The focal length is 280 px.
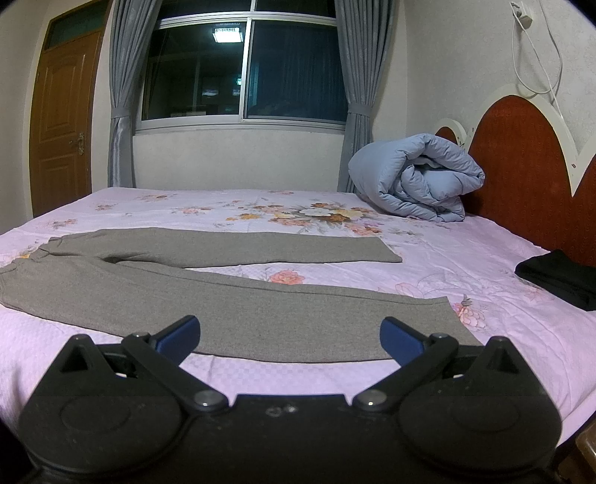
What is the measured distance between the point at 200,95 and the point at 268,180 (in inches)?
32.83

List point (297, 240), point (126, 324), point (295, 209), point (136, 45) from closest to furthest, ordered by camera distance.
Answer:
point (126, 324) → point (297, 240) → point (295, 209) → point (136, 45)

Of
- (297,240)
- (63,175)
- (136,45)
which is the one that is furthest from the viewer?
(63,175)

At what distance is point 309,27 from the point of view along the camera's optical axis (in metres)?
1.555

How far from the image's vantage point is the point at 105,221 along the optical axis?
2.511 feet

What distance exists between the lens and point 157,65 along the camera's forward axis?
1.559 meters

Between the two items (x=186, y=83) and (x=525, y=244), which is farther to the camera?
(x=186, y=83)

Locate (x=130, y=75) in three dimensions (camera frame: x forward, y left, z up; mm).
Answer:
(1380, 1125, 1236)

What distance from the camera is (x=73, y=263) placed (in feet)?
1.333

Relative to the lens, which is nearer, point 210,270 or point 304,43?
point 210,270

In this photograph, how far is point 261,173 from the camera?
6.077 feet

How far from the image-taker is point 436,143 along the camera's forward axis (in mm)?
861

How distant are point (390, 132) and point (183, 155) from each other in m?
1.501

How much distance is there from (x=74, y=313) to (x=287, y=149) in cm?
175.1

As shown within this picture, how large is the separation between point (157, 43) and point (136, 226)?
1827 millimetres

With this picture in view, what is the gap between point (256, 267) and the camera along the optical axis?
1.613 feet

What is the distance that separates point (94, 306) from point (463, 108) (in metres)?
1.643

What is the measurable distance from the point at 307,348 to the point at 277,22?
2.201m

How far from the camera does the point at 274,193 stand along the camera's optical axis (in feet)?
4.345

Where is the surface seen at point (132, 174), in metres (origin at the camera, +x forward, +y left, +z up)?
(1.724, 1.173, 0.575)

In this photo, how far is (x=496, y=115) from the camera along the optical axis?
0.810m

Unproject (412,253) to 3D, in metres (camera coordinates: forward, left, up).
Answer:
(0.615, -0.284, -0.001)

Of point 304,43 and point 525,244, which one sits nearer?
point 525,244
